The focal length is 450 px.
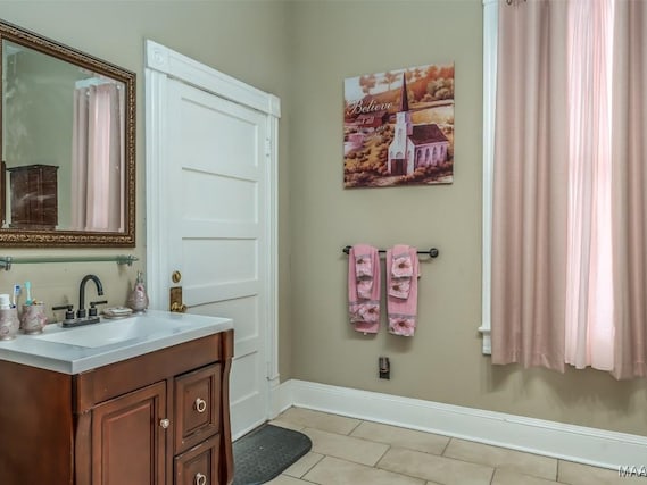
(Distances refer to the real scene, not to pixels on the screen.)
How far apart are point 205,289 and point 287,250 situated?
825 mm

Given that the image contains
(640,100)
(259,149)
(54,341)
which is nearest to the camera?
(54,341)

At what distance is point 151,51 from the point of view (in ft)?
6.88

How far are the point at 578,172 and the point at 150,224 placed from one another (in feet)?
7.03

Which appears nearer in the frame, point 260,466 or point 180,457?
point 180,457

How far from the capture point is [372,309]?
111 inches

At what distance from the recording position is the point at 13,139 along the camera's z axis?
1.58 meters

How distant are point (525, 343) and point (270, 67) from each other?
2267 millimetres

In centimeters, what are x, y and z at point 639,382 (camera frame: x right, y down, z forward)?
(160, 71, 227)

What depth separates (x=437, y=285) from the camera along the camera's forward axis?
8.91ft

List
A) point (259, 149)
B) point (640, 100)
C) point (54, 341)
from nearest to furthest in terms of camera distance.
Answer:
point (54, 341), point (640, 100), point (259, 149)

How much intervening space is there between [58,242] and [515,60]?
235cm

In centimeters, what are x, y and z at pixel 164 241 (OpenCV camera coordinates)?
(-76, -1, 217)

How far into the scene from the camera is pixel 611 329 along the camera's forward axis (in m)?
2.24

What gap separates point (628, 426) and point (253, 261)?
2.23 m

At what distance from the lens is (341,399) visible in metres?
3.00

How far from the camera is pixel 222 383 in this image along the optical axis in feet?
5.86

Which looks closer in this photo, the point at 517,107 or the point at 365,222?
the point at 517,107

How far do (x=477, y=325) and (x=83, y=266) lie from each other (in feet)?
6.74

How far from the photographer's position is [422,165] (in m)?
2.72

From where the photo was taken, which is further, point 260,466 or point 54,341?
point 260,466

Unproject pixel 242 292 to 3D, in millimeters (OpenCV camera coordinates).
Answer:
(-485, 301, 2721)

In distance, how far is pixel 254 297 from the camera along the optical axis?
284cm
